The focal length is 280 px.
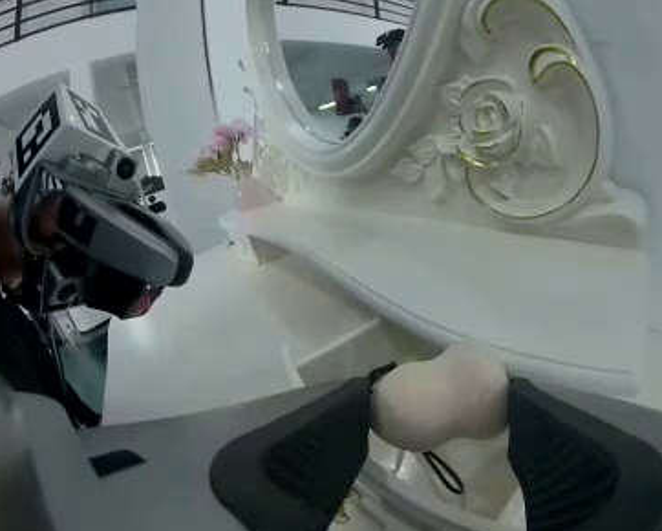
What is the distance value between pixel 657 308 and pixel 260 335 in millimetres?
424

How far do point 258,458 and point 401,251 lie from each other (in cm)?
19.7

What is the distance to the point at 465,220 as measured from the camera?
0.241 metres

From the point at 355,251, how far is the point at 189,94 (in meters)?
1.094

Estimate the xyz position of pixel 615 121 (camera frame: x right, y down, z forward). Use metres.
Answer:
(0.200, -0.108, 0.114)

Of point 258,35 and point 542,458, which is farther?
point 258,35

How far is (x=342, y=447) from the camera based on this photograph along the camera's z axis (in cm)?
9.2

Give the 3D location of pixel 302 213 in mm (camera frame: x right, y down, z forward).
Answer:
(-49, -87, 477)

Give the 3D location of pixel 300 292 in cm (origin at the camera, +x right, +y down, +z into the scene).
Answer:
(-4.5, 3.9, 42.3)

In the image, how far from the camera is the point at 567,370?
3.25 inches

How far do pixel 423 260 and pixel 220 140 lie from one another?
64.1 cm

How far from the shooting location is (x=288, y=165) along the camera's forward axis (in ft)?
1.781

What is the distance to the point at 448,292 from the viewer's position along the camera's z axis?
16.0cm

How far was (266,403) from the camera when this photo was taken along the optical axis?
0.295ft

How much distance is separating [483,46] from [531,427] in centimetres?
24.6

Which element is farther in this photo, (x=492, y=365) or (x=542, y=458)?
(x=492, y=365)

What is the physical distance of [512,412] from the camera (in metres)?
0.081

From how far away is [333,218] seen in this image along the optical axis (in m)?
0.396

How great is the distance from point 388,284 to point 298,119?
1.352 feet

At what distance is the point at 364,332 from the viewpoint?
199 mm

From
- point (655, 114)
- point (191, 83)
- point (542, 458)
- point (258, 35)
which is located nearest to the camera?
point (542, 458)

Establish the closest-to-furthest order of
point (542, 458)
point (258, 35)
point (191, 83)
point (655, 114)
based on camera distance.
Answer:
1. point (542, 458)
2. point (655, 114)
3. point (258, 35)
4. point (191, 83)

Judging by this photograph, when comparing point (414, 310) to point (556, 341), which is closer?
point (556, 341)
